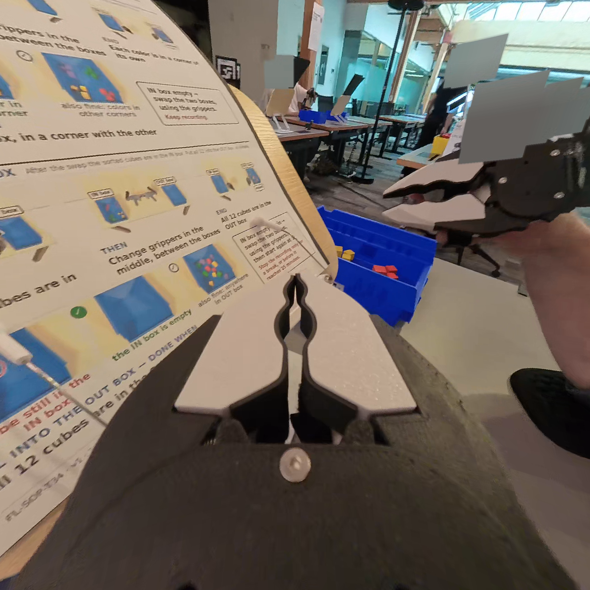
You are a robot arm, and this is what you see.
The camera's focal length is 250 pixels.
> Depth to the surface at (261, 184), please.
Approx. 24.8 cm.
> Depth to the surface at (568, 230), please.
Approx. 23.8 cm.
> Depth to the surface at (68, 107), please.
Approx. 15.1 cm.
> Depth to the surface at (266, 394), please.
Approx. 6.7 cm.
